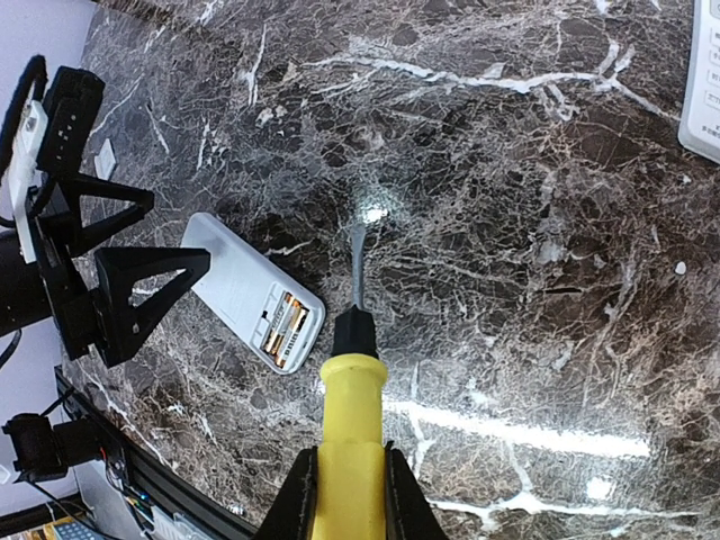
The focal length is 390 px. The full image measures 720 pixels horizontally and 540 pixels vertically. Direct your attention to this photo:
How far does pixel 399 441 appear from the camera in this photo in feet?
0.671

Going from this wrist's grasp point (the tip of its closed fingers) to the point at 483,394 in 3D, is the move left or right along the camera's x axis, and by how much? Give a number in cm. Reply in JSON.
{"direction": "right", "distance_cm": 6.7}

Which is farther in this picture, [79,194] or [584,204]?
[79,194]

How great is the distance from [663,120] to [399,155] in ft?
0.457

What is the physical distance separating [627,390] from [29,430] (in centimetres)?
57.9

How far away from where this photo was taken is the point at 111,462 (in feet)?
1.332

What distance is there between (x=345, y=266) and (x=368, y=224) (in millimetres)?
27

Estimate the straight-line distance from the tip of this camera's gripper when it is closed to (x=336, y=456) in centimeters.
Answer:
1.4

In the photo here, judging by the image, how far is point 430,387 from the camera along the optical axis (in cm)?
19.5

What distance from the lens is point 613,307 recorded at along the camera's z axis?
147 mm

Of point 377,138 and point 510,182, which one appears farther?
point 377,138

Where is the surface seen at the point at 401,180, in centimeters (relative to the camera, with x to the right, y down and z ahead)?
(2.7, -4.8, 20.1)

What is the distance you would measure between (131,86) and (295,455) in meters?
0.425

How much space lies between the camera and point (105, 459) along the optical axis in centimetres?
40.5

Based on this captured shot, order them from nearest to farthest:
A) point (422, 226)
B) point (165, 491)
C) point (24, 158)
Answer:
1. point (24, 158)
2. point (422, 226)
3. point (165, 491)

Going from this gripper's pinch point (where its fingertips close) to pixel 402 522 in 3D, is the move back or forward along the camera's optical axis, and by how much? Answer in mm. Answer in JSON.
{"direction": "back", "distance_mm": 33}

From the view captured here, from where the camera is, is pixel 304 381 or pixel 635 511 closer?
pixel 635 511

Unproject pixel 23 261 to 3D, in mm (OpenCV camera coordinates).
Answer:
(-169, -5, 150)

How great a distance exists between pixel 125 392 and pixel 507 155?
44.1 centimetres

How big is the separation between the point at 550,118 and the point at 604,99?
0.030 metres

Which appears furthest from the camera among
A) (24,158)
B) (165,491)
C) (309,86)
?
(165,491)

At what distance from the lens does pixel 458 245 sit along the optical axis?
0.610 ft

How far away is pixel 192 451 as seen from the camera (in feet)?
1.023

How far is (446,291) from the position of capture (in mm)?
190

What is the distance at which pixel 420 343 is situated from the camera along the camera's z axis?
0.198 m

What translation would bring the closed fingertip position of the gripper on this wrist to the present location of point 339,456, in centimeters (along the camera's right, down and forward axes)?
(-0.3, -0.9, -1.1)

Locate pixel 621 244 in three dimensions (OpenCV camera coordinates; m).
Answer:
(0.123, -0.012, 0.144)
